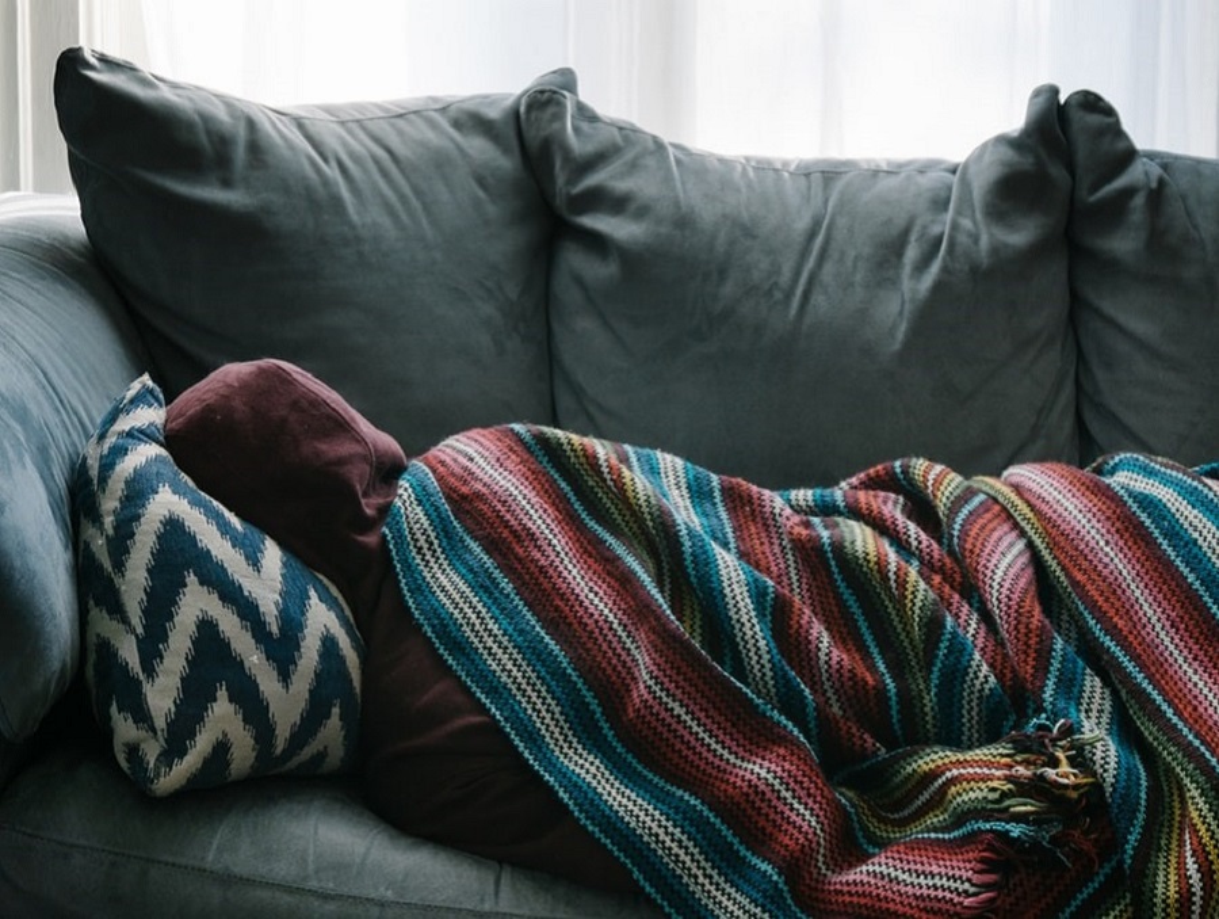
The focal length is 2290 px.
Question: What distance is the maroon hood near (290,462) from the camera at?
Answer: 2.49 metres.

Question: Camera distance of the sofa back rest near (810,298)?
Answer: Roughly 3.08 metres from the viewpoint.

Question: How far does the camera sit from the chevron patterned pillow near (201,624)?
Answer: I'd say 2.35 metres.

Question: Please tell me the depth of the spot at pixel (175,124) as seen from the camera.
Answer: About 2.93 metres from the camera.

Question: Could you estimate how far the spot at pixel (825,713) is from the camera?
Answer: Approximately 2.47 metres.

